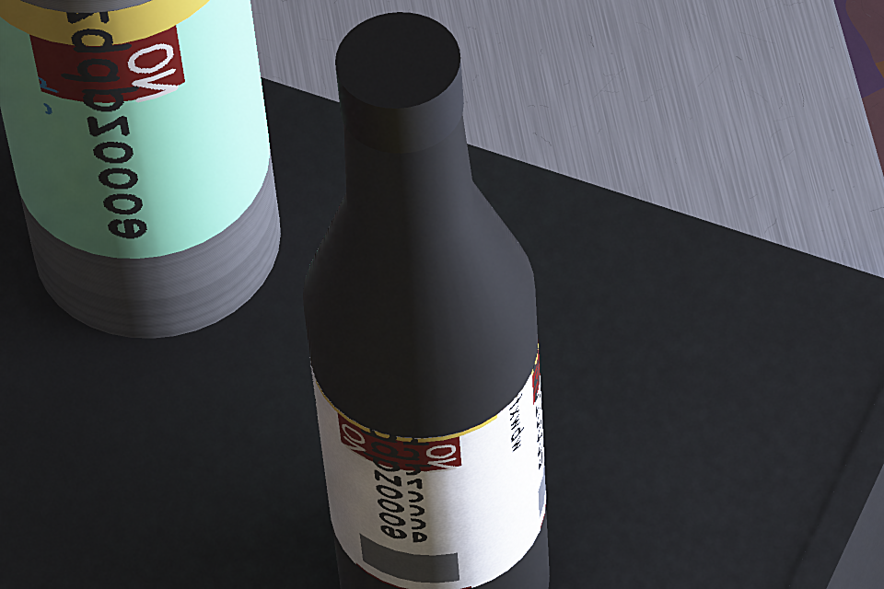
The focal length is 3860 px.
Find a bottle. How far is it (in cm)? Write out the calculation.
Position in the image: (424, 337)
Edge pixels: (304, 310), (535, 296)
Size in the image = √((535 - 304)² + (310 - 296)²) = 231 px
Physical size ≈ 5.9 cm
Distance = focal length · physical size / size in the image = 3860 · 5.9 / 231 = 98.6 cm
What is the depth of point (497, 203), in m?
1.19
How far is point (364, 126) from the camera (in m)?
0.92
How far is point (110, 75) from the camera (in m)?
1.06
